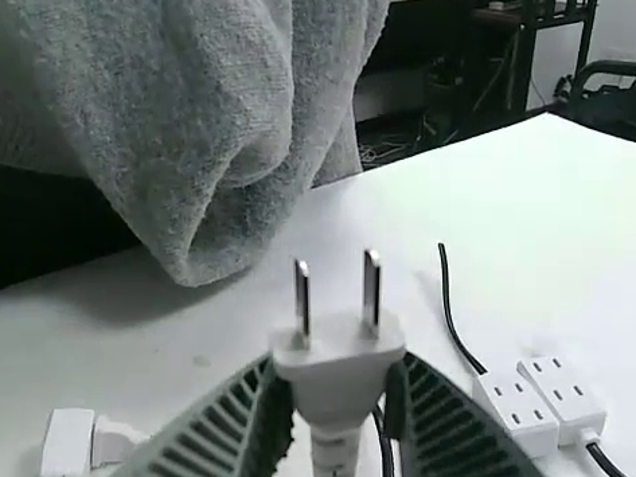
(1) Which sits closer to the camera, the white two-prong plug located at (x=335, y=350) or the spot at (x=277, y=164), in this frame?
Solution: white two-prong plug located at (x=335, y=350)
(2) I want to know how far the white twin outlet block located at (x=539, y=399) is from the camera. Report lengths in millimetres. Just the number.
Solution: 295
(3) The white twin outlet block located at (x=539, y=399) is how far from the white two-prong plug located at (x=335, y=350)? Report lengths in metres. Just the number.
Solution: 0.21
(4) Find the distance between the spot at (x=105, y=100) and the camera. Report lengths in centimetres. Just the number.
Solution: 35
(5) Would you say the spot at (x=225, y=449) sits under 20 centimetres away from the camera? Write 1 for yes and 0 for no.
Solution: 1
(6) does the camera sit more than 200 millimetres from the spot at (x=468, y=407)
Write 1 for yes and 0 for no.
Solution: 0
